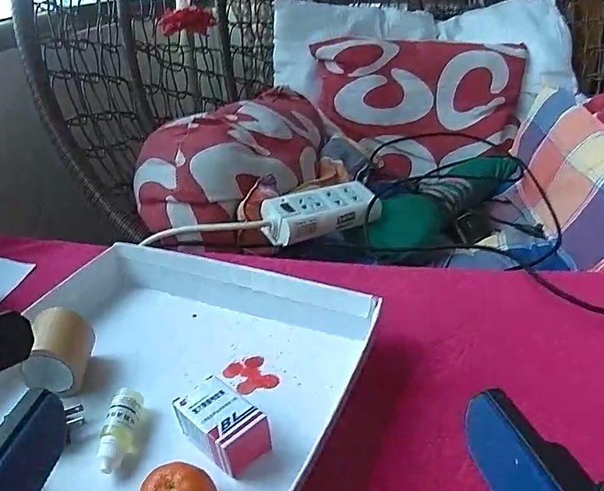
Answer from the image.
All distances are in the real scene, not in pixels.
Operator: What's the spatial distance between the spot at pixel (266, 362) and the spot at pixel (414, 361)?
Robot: Around 4.1 inches
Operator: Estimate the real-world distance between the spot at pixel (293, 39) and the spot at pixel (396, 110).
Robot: Around 9.6 inches
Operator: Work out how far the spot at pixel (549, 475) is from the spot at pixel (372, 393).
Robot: Around 9.4 inches
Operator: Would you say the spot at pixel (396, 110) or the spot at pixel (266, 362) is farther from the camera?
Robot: The spot at pixel (396, 110)
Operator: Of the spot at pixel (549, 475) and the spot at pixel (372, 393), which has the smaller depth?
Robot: The spot at pixel (549, 475)
